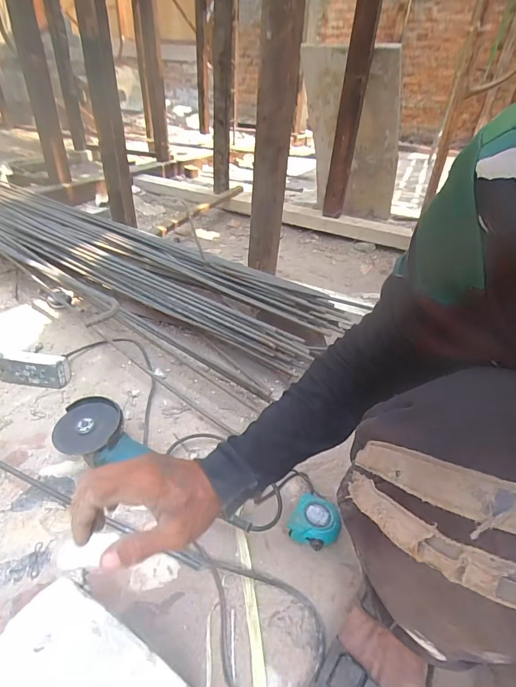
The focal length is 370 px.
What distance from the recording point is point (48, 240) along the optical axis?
104.2cm

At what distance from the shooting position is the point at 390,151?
4.749 ft

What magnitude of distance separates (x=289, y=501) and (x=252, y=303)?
447 mm

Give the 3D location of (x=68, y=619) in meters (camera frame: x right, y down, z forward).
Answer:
(-0.186, 0.273, 0.364)

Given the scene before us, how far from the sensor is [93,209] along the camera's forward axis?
154.6 centimetres

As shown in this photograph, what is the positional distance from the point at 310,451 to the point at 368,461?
0.639 feet

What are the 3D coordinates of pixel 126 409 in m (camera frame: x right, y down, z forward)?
(-0.259, 0.130, 0.727)

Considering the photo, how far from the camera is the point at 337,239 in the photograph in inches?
57.07

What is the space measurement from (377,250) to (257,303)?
2.427ft

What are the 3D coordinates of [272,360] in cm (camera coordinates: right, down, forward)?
(3.0, 3.6, 77.1)

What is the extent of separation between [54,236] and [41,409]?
0.58m

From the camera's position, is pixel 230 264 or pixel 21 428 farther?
pixel 230 264

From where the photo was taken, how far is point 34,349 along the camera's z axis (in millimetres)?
843

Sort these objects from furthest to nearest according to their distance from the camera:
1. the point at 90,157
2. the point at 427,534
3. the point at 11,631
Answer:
the point at 90,157, the point at 11,631, the point at 427,534

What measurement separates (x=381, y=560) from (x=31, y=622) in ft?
1.26

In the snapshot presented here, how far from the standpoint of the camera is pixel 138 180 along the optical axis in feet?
5.77

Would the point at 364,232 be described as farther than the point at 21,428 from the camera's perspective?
Yes

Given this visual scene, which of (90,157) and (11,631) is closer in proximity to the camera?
(11,631)

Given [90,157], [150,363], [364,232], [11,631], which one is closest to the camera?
[11,631]

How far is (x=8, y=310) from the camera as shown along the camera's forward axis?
99.4 cm

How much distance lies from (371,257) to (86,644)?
132.2 cm

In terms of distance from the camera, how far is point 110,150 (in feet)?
3.55

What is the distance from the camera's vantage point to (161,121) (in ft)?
6.37
